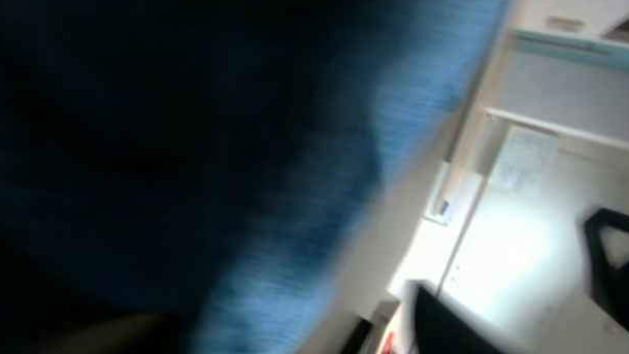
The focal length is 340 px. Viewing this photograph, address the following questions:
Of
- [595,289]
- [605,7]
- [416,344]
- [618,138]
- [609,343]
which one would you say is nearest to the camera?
[416,344]

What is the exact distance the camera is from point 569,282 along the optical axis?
2836mm

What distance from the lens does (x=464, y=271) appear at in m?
3.26

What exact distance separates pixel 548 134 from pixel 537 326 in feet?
5.59

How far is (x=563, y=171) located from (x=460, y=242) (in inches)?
41.79

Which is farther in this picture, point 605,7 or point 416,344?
point 605,7

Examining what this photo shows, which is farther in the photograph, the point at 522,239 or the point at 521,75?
the point at 522,239

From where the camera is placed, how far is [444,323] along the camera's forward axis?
0.219ft

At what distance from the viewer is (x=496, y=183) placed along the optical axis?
10.091 ft

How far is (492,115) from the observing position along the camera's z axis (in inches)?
118.22

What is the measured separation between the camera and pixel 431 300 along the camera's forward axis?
7.5 centimetres

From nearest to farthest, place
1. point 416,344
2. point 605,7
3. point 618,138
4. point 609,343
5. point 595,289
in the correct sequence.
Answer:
point 416,344 < point 595,289 < point 605,7 < point 618,138 < point 609,343

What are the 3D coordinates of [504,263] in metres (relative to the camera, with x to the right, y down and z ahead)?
(1.757, 0.800, 3.080)

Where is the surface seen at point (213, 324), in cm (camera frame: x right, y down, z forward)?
(-2.2, 3.3, 7.4)

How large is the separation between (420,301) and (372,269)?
1.021 feet

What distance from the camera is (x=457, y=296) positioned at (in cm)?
329.9

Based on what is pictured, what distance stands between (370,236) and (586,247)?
14.4cm

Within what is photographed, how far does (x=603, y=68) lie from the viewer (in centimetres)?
247.7

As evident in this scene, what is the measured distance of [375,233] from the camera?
0.989 feet

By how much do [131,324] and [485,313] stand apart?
147.48 inches

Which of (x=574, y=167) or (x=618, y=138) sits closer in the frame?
(x=618, y=138)

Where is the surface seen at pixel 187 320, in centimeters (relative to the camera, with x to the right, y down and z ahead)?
(-2.7, 3.1, 7.1)

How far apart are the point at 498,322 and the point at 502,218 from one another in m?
0.99
